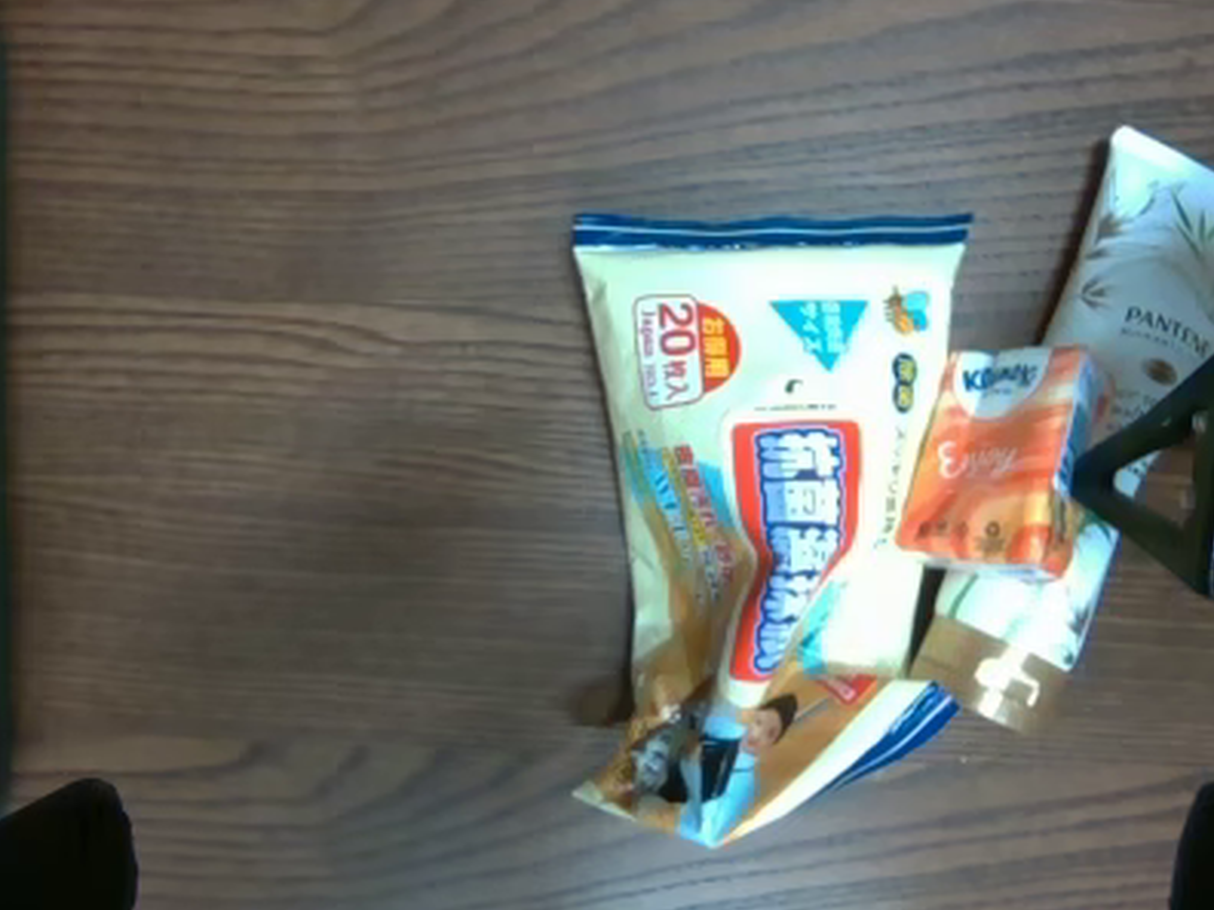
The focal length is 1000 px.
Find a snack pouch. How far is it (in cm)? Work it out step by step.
Pixel: (771, 320)
Endpoints: (765, 823), (771, 222)
Span in pixels = sqrt((771 - 765)^2 + (823 - 222)^2) = 601 px
Real span: about 20.0 cm
Depth = focal length * real span / span in pixels = 1000 * 20.0 / 601 = 33.3 cm
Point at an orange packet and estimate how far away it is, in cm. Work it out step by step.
Pixel: (988, 510)
Endpoints: (979, 570), (1026, 351)
Span in pixels = sqrt((1026 - 979)^2 + (570 - 351)^2) = 224 px
Real span: about 7.8 cm
Depth = focal length * real span / span in pixels = 1000 * 7.8 / 224 = 34.8 cm
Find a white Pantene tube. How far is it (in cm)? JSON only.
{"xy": [1187, 243], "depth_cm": 34.2}
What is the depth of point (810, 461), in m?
0.318
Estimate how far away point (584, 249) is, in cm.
34.6
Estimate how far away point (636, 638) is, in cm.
36.2
